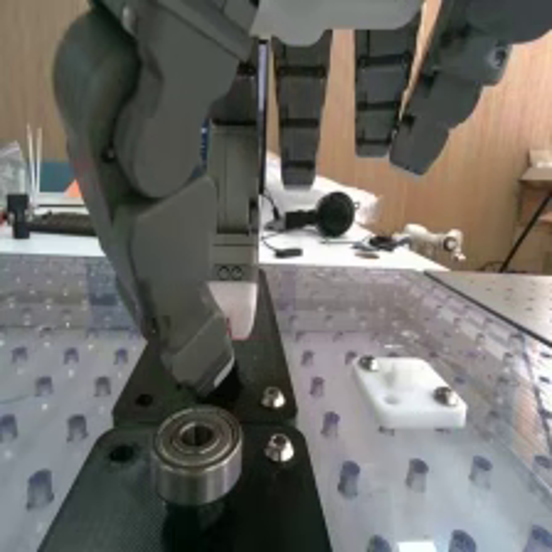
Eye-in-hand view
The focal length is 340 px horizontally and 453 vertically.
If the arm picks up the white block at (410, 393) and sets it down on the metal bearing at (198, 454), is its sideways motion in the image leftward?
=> yes
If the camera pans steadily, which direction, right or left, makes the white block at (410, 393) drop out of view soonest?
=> left
